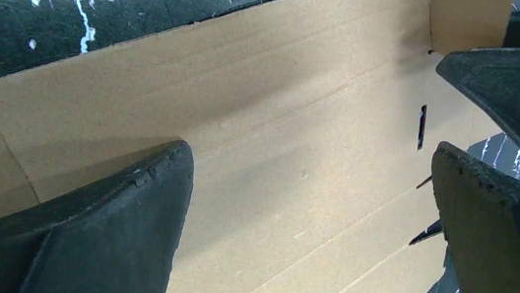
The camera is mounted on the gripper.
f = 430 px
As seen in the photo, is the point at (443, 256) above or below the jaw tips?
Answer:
below
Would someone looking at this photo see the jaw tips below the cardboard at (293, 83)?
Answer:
yes
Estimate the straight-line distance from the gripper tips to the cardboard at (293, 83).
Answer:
0.032 m
